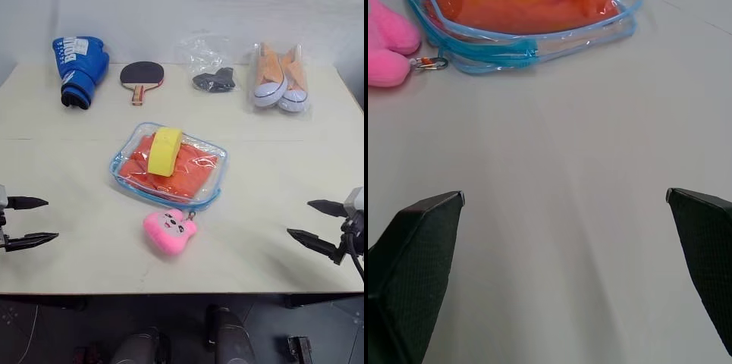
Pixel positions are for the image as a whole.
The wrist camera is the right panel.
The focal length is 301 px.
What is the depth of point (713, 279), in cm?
7.4
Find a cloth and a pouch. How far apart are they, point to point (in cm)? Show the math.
Cloth: pixel (521, 13), depth ≈ 26.3 cm
Pouch: pixel (537, 54), depth ≈ 24.1 cm
Gap across the image ≈ 4.9 cm
Depth gap = 26.3 − 24.1 = 2.2 cm
Total distance = √(gap across the image² + depth gap²) = √(4.9² + 2.2²) = 5.4 cm
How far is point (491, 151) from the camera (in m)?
0.201
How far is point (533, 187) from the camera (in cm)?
18.5
